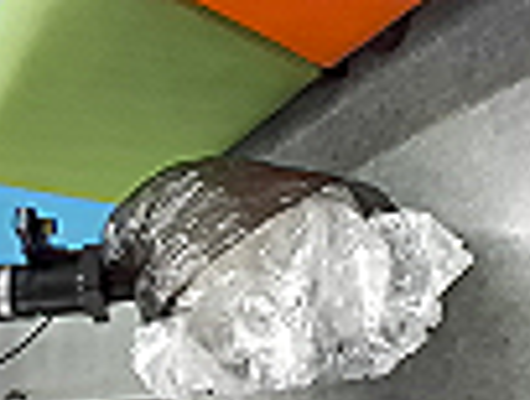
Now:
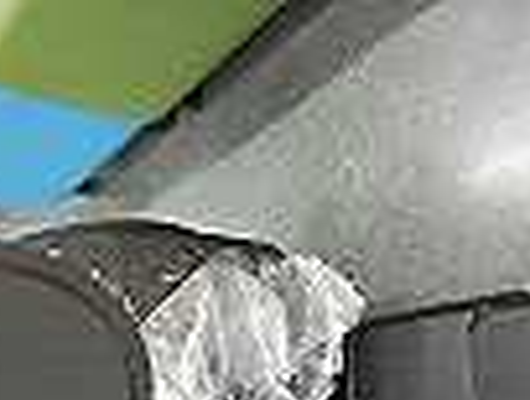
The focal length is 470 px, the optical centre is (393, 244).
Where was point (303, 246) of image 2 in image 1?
hidden
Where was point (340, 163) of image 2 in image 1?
hidden
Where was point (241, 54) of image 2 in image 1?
[244, 146]
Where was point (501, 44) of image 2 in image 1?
[500, 184]
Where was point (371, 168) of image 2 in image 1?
hidden
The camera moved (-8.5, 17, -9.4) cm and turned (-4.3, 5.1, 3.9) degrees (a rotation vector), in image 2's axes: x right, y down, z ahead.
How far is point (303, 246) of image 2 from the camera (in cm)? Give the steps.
Same point in image 1: hidden, so can't triangulate
Depth by eye ≈ 92.8 cm
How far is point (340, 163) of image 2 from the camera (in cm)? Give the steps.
Same point in image 1: hidden, so can't triangulate
Depth by eye ≈ 87.5 cm
